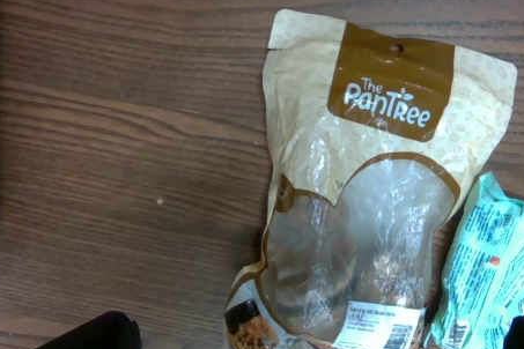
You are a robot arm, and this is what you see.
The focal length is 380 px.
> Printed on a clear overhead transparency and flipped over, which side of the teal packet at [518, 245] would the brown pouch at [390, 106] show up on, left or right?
right
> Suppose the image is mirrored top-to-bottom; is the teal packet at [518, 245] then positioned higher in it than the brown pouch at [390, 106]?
yes
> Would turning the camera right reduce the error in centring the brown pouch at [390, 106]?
yes
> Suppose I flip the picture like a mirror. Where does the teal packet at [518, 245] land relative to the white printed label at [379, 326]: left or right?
left
